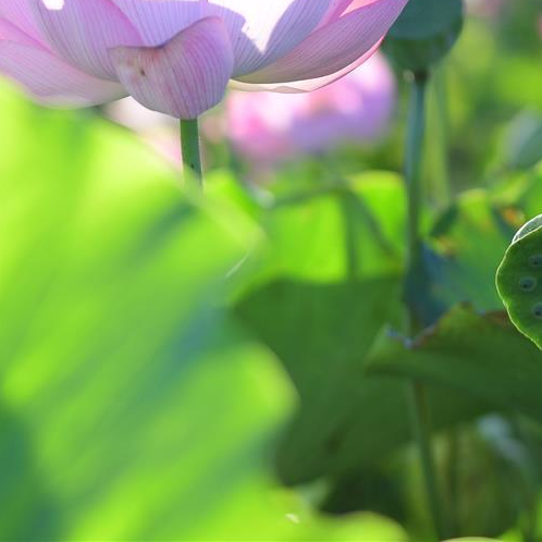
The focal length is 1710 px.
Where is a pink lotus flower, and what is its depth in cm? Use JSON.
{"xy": [175, 12], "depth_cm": 82.4}
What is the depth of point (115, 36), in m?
0.815
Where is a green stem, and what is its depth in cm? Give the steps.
Location: (411, 268)
Opposite edges: (415, 75), (438, 536)
Apparent size = sqrt((438 - 415)^2 + (536 - 75)^2) = 462 px
Physical size ≈ 29.7 cm
Distance = focal length * physical size / apparent size = 1710 * 29.7 / 462 = 109.9 cm
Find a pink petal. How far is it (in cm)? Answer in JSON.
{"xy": [19, 58], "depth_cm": 85.7}
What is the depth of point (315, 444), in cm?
123.3
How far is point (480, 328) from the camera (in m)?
0.939
